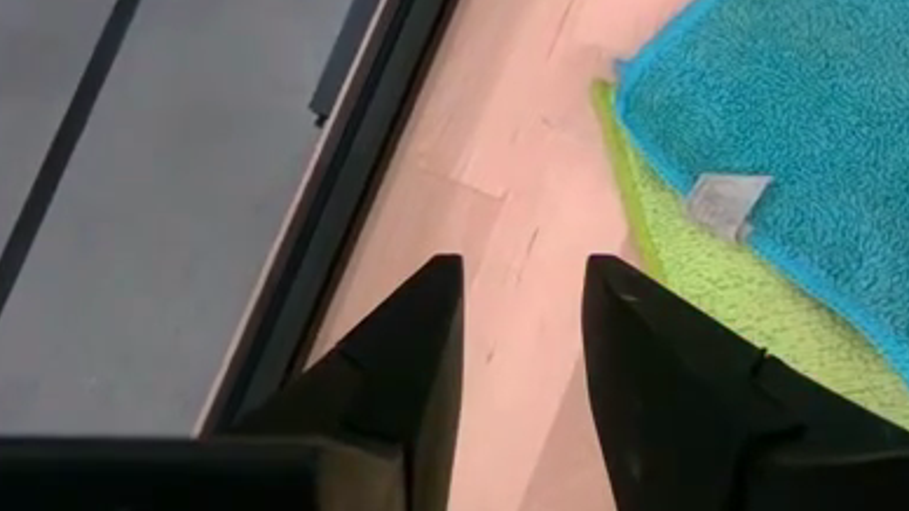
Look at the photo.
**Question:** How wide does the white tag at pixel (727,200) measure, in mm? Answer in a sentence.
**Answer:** The real-world width of the white tag at pixel (727,200) is close to 19 mm.

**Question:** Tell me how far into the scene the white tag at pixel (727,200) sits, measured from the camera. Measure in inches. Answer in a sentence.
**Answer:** The distance between the lens and the white tag at pixel (727,200) is 9.5 in.

